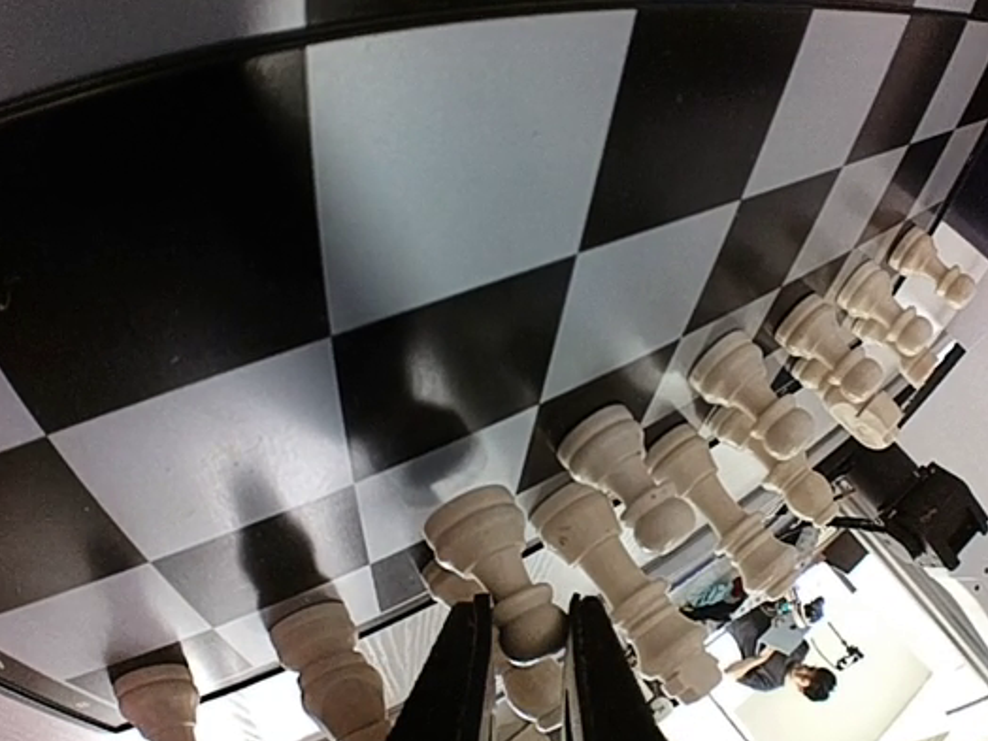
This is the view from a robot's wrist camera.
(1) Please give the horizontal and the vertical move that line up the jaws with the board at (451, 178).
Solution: left by 0.7 cm, up by 7.2 cm
